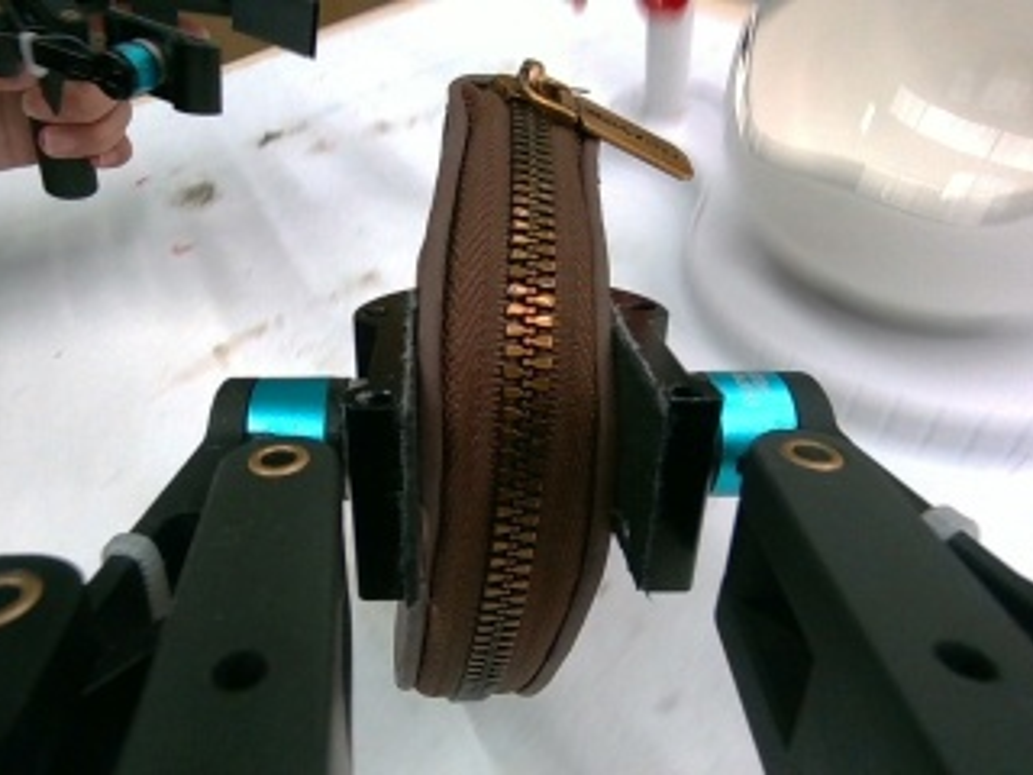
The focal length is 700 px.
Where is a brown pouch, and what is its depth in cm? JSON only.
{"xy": [511, 295], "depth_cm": 9.4}
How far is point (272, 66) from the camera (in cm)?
52.0
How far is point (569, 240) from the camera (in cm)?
9.9
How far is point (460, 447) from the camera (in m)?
0.091
